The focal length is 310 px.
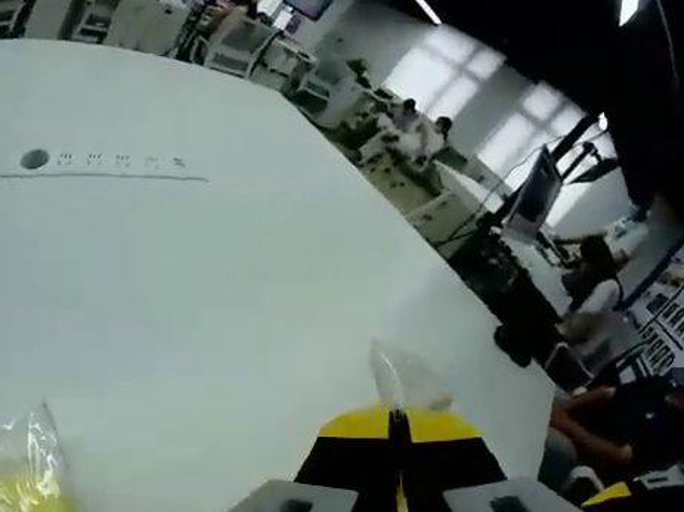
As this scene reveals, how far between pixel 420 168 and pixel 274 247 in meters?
3.785

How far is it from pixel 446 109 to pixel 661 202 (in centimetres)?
357.2

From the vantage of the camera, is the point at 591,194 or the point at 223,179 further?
the point at 591,194

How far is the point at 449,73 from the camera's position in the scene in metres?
4.264

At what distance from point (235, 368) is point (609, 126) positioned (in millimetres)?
834

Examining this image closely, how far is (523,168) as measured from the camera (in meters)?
3.807

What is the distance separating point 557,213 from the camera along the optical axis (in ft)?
11.602

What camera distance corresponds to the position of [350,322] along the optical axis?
346 mm

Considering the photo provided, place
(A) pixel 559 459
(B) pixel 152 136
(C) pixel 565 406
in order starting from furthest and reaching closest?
1. (C) pixel 565 406
2. (A) pixel 559 459
3. (B) pixel 152 136

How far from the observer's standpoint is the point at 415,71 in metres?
4.563

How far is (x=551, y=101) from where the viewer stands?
136.21 inches

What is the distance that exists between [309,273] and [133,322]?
0.213m

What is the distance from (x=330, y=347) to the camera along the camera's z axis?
30.0cm

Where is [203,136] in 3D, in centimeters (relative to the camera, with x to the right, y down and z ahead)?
(-24.0, -19.6, 46.4)

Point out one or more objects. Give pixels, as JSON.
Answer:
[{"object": "clear bag", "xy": [402, 379]}]

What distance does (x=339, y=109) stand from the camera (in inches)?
151.76

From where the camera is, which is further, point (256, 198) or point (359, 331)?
point (256, 198)

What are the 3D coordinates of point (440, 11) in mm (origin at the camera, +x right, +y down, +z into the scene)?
(1469, -4259, 3978)
